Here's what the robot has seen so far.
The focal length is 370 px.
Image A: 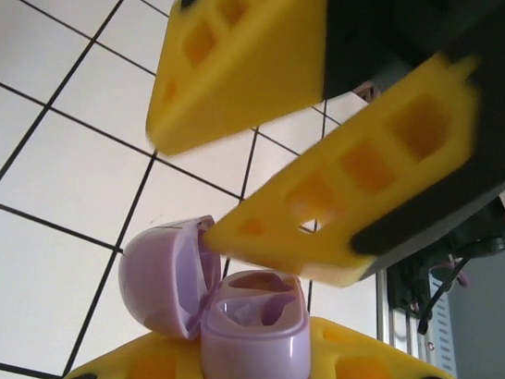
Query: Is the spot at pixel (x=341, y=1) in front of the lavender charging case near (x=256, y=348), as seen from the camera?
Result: No
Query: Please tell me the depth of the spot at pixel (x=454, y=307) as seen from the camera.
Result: The estimated depth of the spot at pixel (x=454, y=307) from the camera is 51.5 cm.
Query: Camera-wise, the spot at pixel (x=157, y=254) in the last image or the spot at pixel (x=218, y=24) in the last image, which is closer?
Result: Of the spot at pixel (x=157, y=254) in the last image and the spot at pixel (x=218, y=24) in the last image, nearest the camera position is the spot at pixel (x=157, y=254) in the last image.
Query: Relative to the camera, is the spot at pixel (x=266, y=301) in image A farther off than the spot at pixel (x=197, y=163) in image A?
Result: No
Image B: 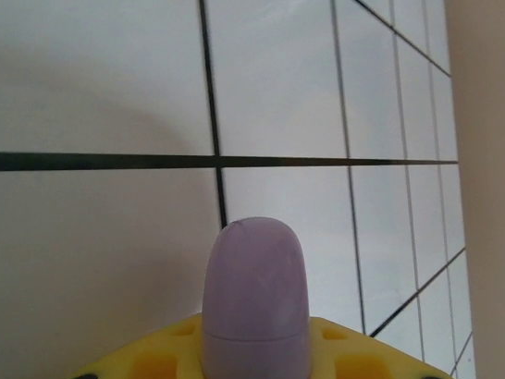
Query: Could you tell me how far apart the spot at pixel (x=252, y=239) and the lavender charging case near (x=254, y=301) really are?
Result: The 3D distance between the spot at pixel (x=252, y=239) and the lavender charging case near (x=254, y=301) comes to 1.3 cm.
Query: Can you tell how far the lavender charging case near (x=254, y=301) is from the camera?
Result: From where the picture was taken, the lavender charging case near (x=254, y=301) is about 6.1 cm away.
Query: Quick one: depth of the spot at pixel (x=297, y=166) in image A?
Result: The estimated depth of the spot at pixel (x=297, y=166) in image A from the camera is 7.4 cm.
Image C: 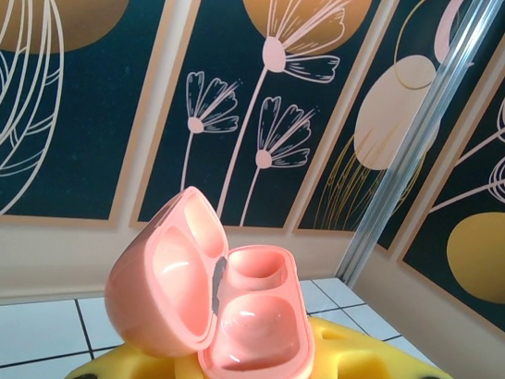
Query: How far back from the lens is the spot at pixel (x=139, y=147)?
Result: The spot at pixel (x=139, y=147) has a depth from the camera of 50.8 cm.
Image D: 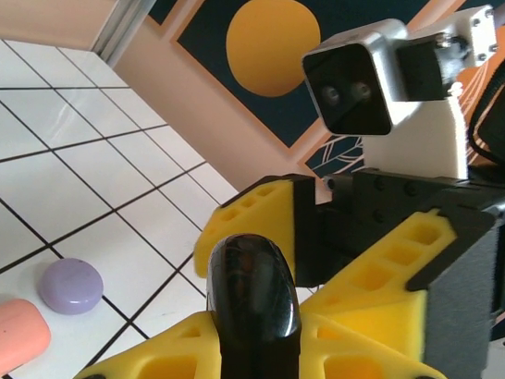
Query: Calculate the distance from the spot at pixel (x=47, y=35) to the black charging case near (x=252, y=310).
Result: From the spot at pixel (x=47, y=35) to the black charging case near (x=252, y=310) it is 68.9 cm.
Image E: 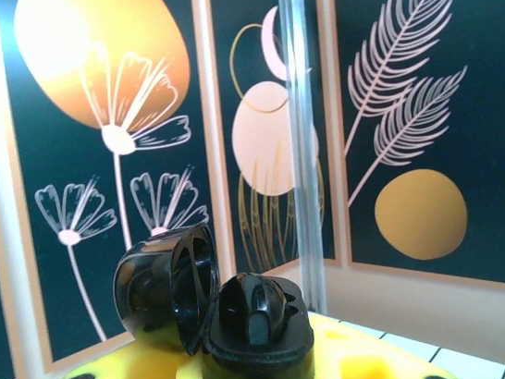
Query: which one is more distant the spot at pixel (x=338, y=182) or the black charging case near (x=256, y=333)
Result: Between the spot at pixel (x=338, y=182) and the black charging case near (x=256, y=333), the more distant from the lens is the spot at pixel (x=338, y=182).
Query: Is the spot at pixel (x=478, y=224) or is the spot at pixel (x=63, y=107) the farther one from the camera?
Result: Checking the spot at pixel (x=478, y=224) against the spot at pixel (x=63, y=107), the farther from the camera turns out to be the spot at pixel (x=478, y=224).
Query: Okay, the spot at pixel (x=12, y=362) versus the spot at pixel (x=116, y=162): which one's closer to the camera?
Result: For the spot at pixel (x=12, y=362) versus the spot at pixel (x=116, y=162), closer to the camera is the spot at pixel (x=12, y=362).
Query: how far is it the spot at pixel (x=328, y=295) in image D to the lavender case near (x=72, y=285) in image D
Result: distance from the spot at pixel (x=328, y=295) in image D to the lavender case near (x=72, y=285) in image D is roughly 25.3 cm
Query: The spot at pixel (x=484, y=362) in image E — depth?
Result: Looking through the camera, the spot at pixel (x=484, y=362) in image E is about 58.0 cm away.
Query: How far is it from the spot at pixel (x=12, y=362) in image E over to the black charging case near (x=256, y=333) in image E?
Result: The straight-line distance between the spot at pixel (x=12, y=362) in image E and the black charging case near (x=256, y=333) in image E is 53.5 cm.
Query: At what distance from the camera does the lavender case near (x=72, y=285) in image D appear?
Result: Along the camera's viewing axis, the lavender case near (x=72, y=285) in image D is 29.0 cm out.
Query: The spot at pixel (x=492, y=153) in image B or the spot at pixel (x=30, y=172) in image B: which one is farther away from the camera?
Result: Of the spot at pixel (x=492, y=153) in image B and the spot at pixel (x=30, y=172) in image B, the more remote from the camera is the spot at pixel (x=492, y=153) in image B.
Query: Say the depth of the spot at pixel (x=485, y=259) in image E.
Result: From the lens, the spot at pixel (x=485, y=259) in image E is about 64.2 cm away.
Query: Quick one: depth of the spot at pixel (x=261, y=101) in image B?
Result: Measured from the camera, the spot at pixel (x=261, y=101) in image B is 14.4 cm away.
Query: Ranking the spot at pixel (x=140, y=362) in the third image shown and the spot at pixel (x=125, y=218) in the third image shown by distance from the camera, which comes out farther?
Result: As for the spot at pixel (x=140, y=362) in the third image shown and the spot at pixel (x=125, y=218) in the third image shown, the farther away is the spot at pixel (x=125, y=218) in the third image shown.
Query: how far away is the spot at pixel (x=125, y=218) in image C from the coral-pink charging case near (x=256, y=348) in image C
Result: distance from the coral-pink charging case near (x=256, y=348) in image C to the spot at pixel (x=125, y=218) in image C is roughly 50.9 cm
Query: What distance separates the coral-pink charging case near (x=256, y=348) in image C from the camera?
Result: The coral-pink charging case near (x=256, y=348) in image C sits 7.1 cm from the camera.
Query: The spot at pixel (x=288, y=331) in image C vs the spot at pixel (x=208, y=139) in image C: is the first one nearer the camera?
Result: Yes
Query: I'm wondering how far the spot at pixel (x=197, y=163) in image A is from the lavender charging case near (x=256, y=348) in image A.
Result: From the lavender charging case near (x=256, y=348) in image A to the spot at pixel (x=197, y=163) in image A it is 33.2 cm.
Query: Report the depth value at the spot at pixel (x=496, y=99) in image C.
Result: The estimated depth of the spot at pixel (x=496, y=99) in image C from the camera is 72.9 cm.
